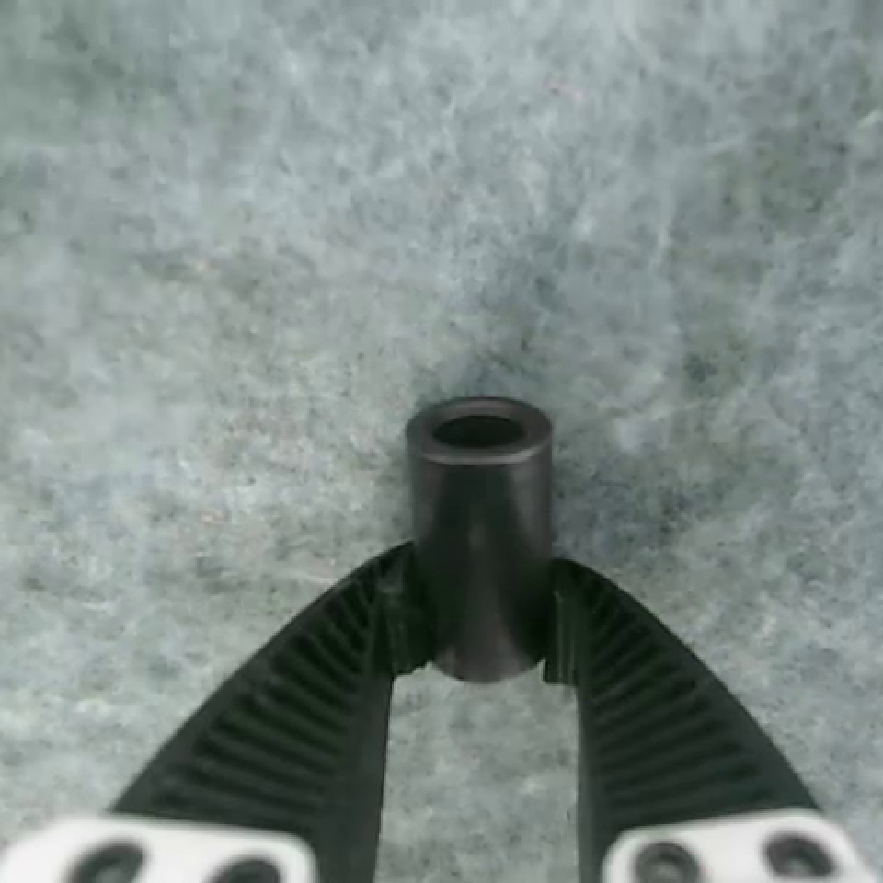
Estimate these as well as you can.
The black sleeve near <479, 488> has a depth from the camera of 102 millimetres.
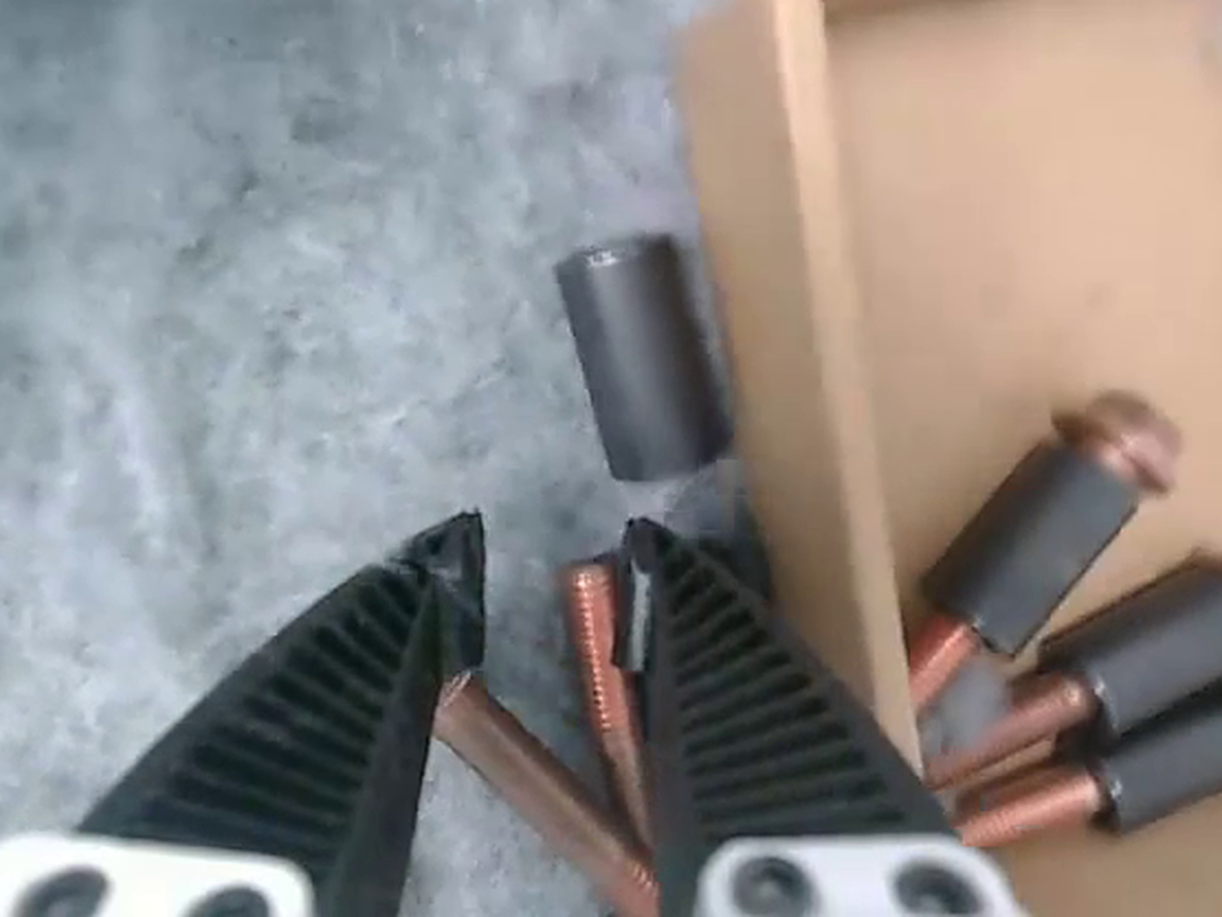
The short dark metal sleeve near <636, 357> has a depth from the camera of 149 millimetres.
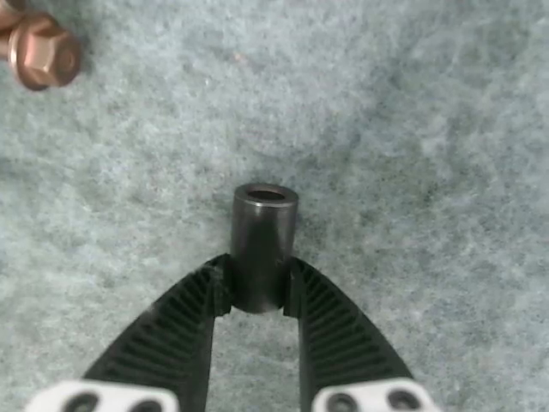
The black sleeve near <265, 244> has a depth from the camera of 108 millimetres.
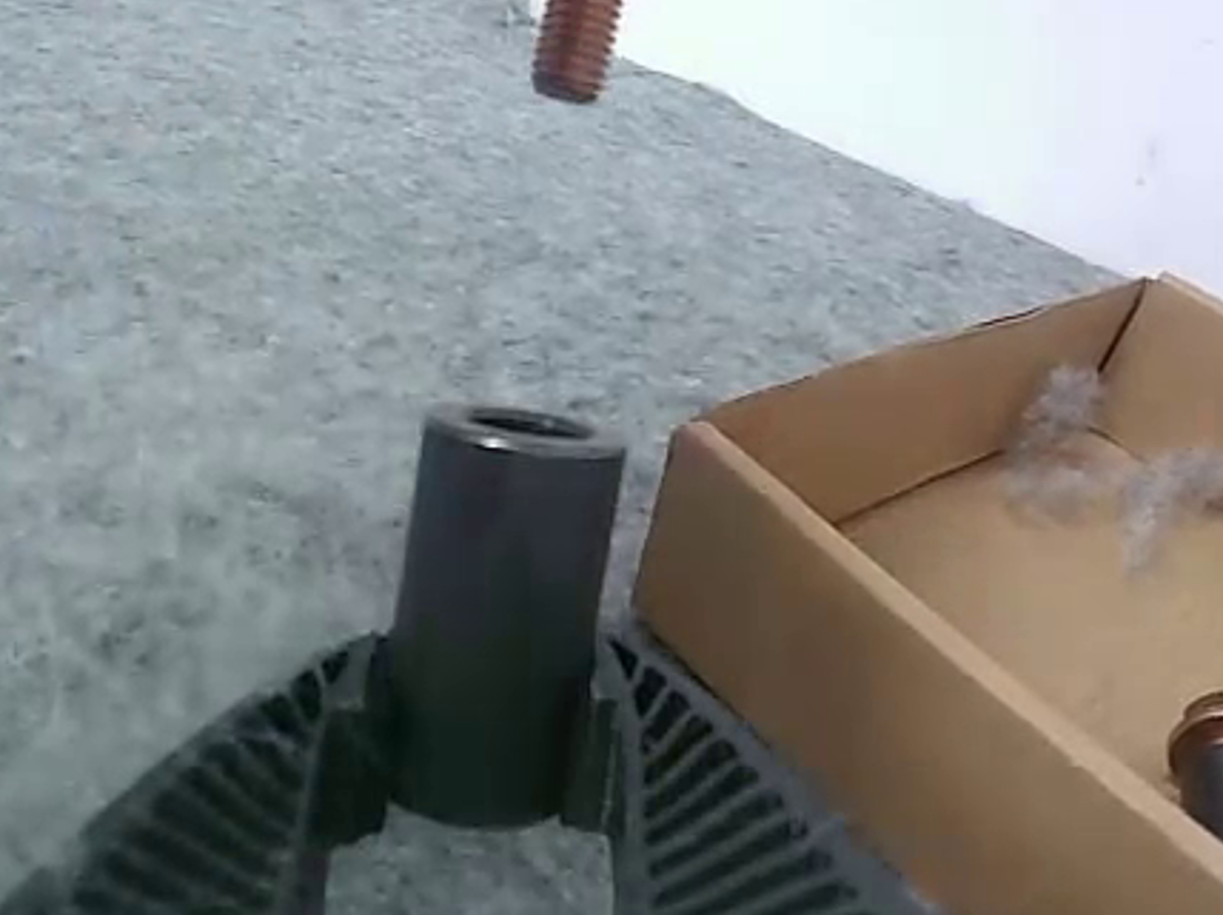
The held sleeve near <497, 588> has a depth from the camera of 117 millimetres.
